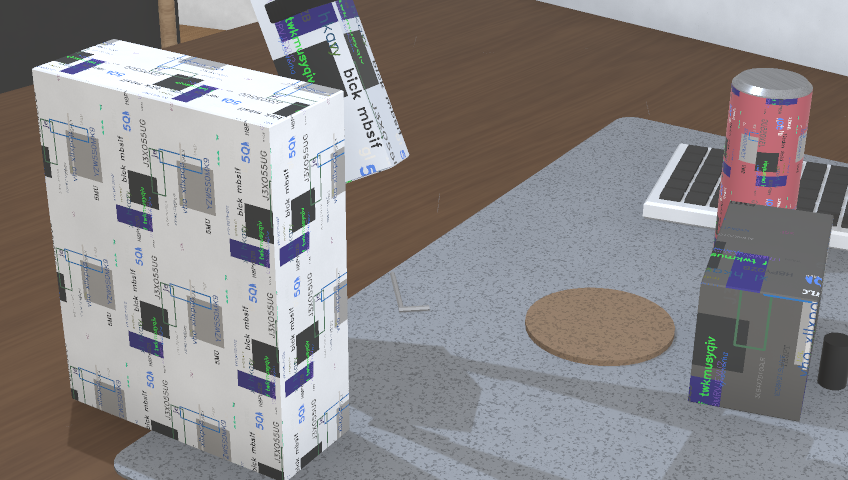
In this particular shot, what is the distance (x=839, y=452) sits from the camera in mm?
757

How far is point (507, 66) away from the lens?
135.8cm

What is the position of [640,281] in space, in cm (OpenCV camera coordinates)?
(14.9, 2.9, 94.0)

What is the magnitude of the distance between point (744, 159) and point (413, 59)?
52.4cm

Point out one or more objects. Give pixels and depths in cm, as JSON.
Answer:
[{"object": "coaster", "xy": [599, 326], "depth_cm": 87.4}]

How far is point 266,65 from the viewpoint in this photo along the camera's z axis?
4.443 feet

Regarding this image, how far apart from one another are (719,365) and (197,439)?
0.299m

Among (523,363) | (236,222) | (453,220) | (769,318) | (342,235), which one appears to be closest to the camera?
(236,222)

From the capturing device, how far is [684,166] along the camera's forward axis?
1081 millimetres

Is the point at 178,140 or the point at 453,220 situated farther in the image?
the point at 453,220

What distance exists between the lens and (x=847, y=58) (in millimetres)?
1334

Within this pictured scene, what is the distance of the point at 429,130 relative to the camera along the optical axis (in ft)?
3.933

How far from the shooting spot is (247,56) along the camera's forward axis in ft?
4.524

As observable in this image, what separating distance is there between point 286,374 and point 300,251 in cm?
6.6

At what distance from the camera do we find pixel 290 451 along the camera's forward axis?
2.372 ft

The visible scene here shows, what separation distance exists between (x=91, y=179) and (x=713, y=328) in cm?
35.4

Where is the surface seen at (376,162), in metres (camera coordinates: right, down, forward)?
(-0.026, -0.042, 0.735)
